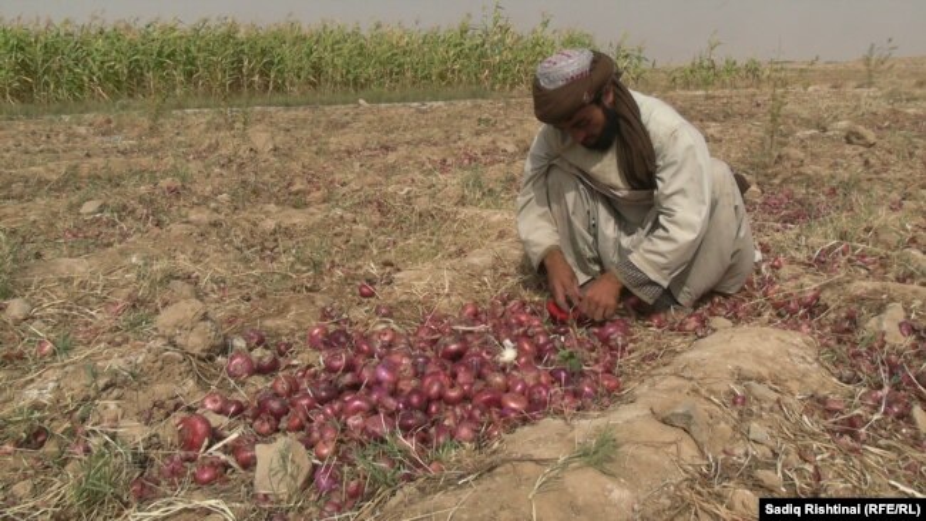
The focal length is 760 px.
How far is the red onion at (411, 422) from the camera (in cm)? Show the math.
Edge pixels: (398, 421), (428, 421)
Real span: about 9.5 cm
Apparent span = 428 - 398 = 30 px
Depth = focal length * real span / apparent span = 760 * 9.5 / 30 = 240.7 cm
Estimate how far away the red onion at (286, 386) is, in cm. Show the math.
Edge pixels: (271, 385), (299, 385)
Real span: about 9.6 cm
Apparent span = 299 - 271 = 28 px
Depth = focal length * real span / apparent span = 760 * 9.6 / 28 = 260.6 cm
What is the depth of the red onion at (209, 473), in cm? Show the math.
Edge pixels: (193, 471), (225, 471)
Real span: about 9.7 cm
Apparent span = 225 - 193 = 32 px
Depth = focal length * real span / apparent span = 760 * 9.7 / 32 = 230.4 cm
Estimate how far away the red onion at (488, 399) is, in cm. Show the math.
Edge pixels: (473, 398), (501, 398)
Real span: about 9.2 cm
Apparent span = 501 - 473 = 28 px
Depth = focal length * real span / apparent span = 760 * 9.2 / 28 = 249.7 cm
